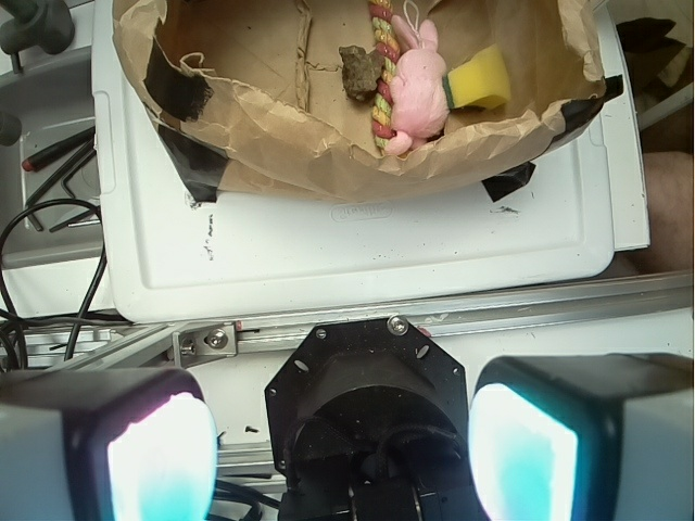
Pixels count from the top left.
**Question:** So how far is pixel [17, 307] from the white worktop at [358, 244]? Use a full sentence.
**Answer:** The actual distance between pixel [17, 307] and the white worktop at [358, 244] is close to 31.5 cm.

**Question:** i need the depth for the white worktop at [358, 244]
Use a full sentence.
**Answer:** The white worktop at [358, 244] is at a depth of 28.8 cm.

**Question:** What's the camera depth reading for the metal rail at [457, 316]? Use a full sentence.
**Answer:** From the viewpoint of this photo, the metal rail at [457, 316] is 28.3 cm away.

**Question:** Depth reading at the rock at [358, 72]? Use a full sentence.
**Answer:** From the look of it, the rock at [358, 72] is 27.4 cm from the camera.

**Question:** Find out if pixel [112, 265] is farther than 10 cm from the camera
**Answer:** yes

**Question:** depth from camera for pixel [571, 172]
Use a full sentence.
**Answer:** The distance between the camera and pixel [571, 172] comes out to 28.4 cm.

